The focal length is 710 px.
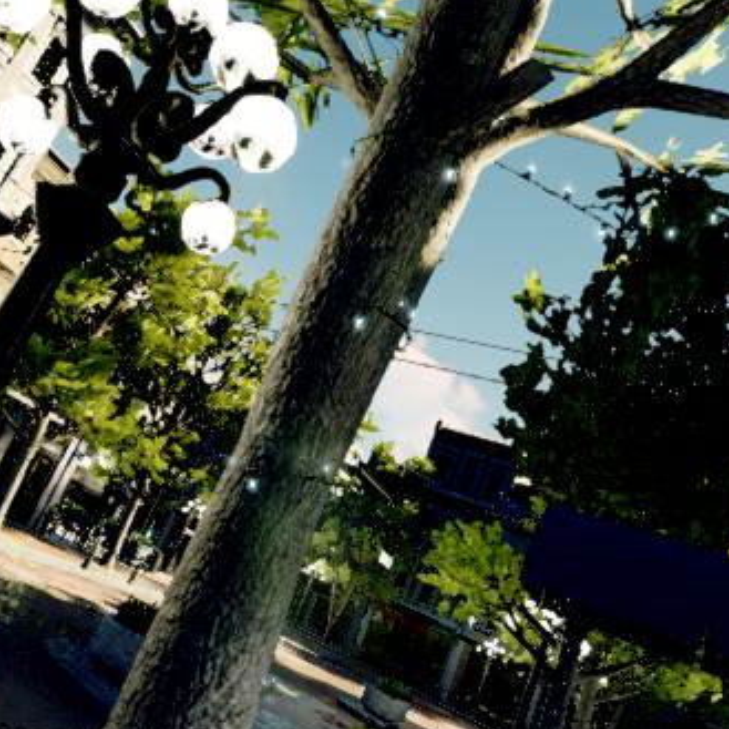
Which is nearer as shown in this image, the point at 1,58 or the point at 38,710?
the point at 38,710

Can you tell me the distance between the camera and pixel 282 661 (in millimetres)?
20212

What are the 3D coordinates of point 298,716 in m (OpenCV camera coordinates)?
(-1.25, 6.07, 12.32)

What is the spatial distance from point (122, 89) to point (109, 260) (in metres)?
14.0

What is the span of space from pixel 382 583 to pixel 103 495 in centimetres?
1727

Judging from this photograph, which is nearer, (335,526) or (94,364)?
(94,364)

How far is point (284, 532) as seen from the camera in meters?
2.33

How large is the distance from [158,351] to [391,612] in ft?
89.3

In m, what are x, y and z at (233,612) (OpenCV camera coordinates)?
(-0.44, 0.80, 2.26)

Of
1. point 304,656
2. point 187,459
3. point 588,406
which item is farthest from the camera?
point 187,459

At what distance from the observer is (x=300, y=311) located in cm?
238

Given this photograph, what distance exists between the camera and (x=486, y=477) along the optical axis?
42713mm

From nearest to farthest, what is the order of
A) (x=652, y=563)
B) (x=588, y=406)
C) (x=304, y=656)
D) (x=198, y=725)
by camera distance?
(x=198, y=725)
(x=652, y=563)
(x=588, y=406)
(x=304, y=656)

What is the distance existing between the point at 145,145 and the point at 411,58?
38.3 inches

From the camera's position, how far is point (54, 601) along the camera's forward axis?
38.3 ft

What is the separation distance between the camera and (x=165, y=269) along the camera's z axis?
1699 centimetres

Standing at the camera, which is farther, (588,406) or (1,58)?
(1,58)

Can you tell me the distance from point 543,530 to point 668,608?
1.54 metres

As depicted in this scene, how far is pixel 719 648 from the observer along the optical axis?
8.31 meters

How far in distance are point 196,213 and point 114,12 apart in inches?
34.4

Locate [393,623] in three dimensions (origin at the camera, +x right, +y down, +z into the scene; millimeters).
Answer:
(1226, 14378, 40440)

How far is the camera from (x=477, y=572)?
39.8 feet

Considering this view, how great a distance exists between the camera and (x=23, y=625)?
28.8ft
